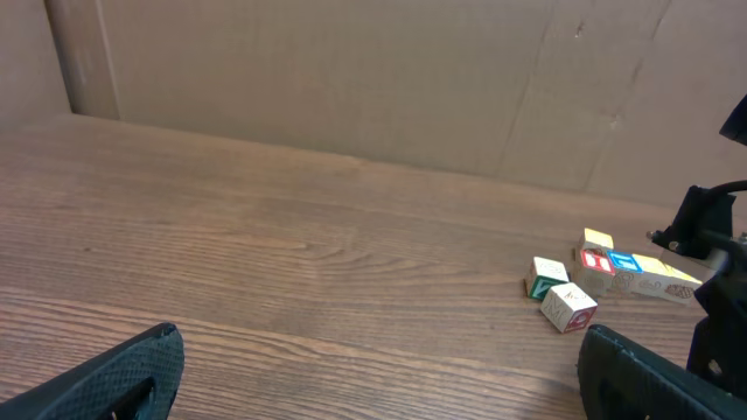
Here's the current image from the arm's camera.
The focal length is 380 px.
How far is it, along the gripper's heading, from the fingertips to the pale block located at (592,274)?
A. 5.2 inches
B. 9.7 inches
=> B.
teleop check: sideways distance from claw to the pale block located at (592,274)?
A. right 8.7 inches
B. left 8.7 inches
=> A.
